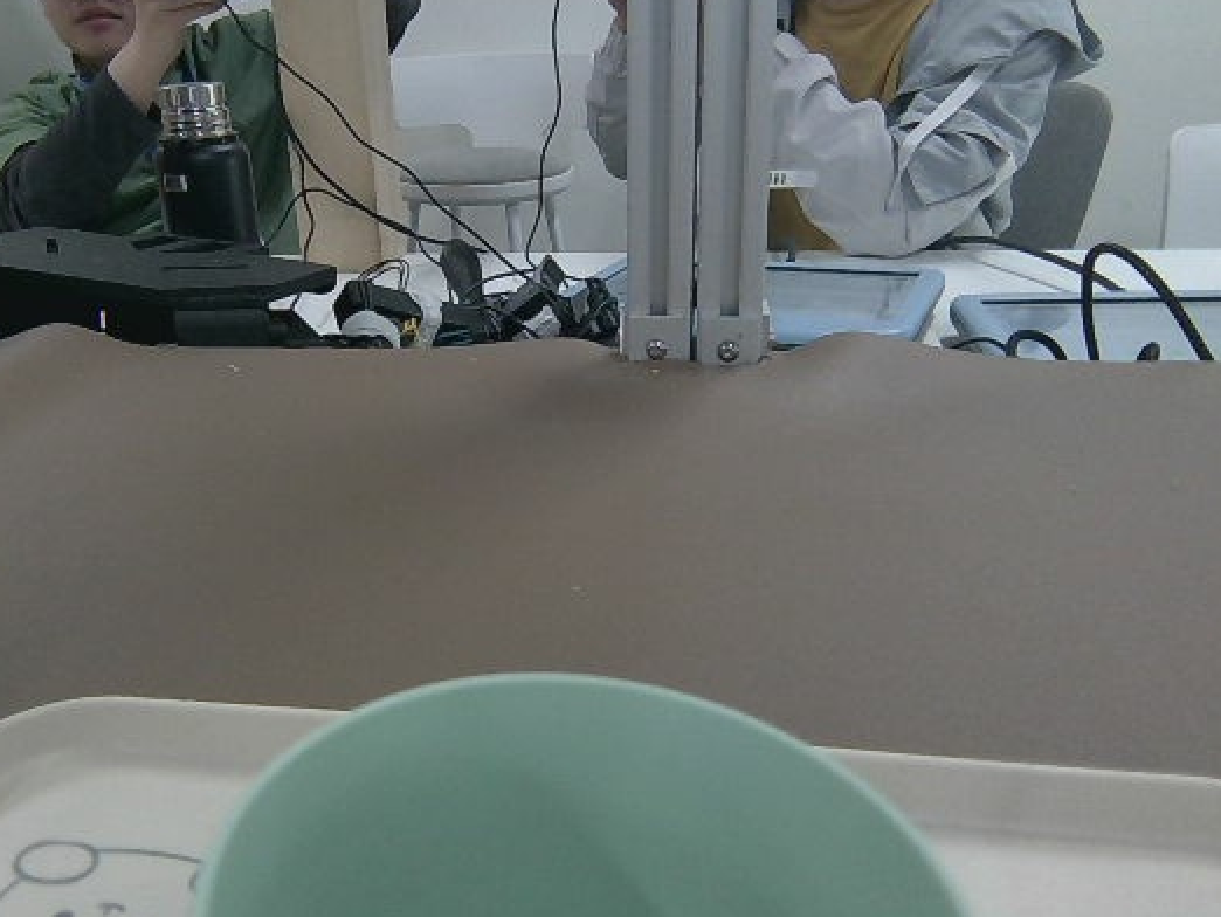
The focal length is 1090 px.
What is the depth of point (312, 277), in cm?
67.9
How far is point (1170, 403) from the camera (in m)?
0.45
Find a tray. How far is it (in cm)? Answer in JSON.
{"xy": [45, 843], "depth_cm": 24.0}
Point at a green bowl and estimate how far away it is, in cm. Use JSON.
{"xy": [508, 824], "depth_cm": 16.9}
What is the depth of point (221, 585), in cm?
34.8
